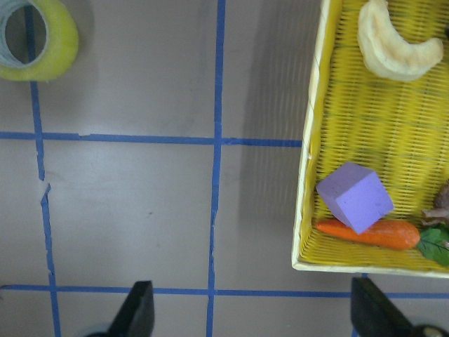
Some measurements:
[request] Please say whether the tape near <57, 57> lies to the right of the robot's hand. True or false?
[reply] False.
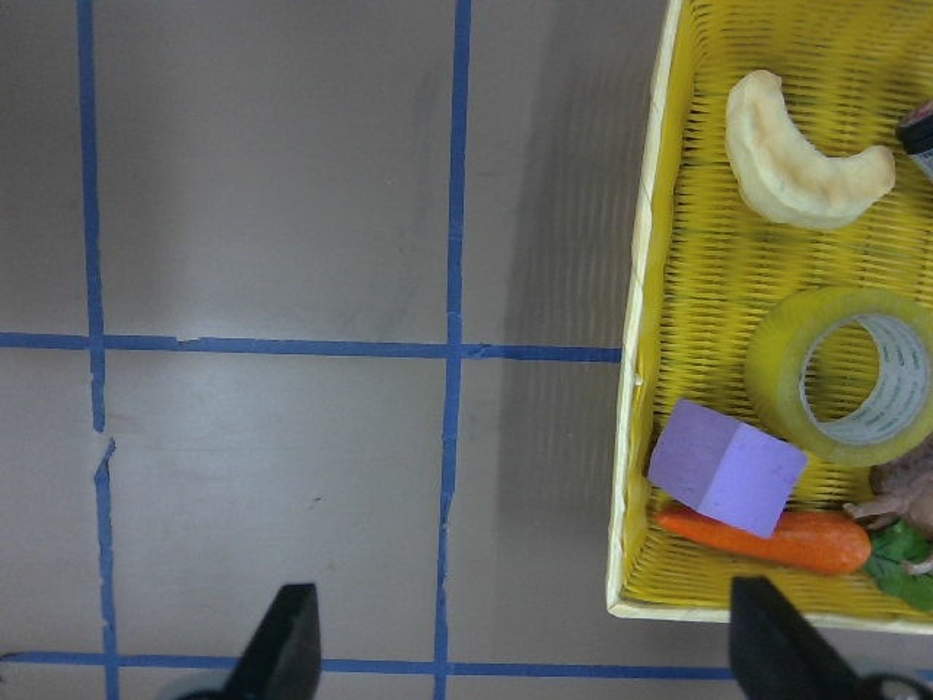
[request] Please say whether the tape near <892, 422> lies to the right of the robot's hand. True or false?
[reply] True.
